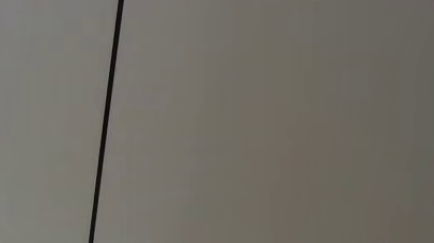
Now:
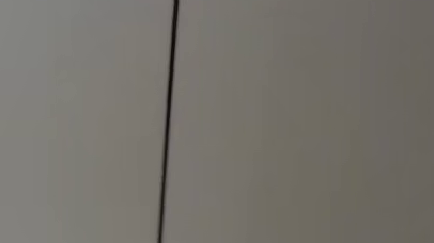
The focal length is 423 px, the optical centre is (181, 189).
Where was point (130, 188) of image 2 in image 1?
[78, 131]
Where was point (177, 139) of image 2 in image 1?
[129, 83]
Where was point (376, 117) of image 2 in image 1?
[326, 80]
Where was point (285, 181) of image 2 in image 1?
[235, 137]
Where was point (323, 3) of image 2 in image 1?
out of view
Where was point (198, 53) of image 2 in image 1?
out of view
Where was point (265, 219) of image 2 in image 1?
[212, 174]
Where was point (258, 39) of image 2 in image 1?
out of view
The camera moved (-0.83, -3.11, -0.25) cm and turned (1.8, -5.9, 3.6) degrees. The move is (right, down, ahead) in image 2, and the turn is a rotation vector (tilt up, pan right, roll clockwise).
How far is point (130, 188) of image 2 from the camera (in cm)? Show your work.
In image 1: (78, 131)
Lens distortion: small
Without the rotation = (78, 131) rotated by (-1.8, 5.9, -3.6) degrees = (121, 151)
Shift in y = 151 - 188 = -37 px
Pixels from centre = 151 - 189 = -38 px
Depth = (focal length * move down - pixels from centre * move ahead) / shift = (423 * (-3.11) - (-38) * (-0.25)) / (-37) = (-1315.53 - 9.5) / (-37) = -1325.03 / (-37) = 35.8 cm
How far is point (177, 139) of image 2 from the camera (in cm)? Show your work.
In image 1: (129, 83)
Lens distortion: small
Without the rotation = (129, 83) rotated by (-1.8, 5.9, -3.6) degrees = (167, 100)
Shift in y = 100 - 139 = -39 px
Pixels from centre = 100 - 189 = -89 px
Depth = (focal length * move down - pixels from centre * move ahead) / shift = (423 * (-3.11) - (-89) * (-0.25)) / (-39) = (-1315.53 - 22.25) / (-39) = -1337.78 / (-39) = 34.3 cm
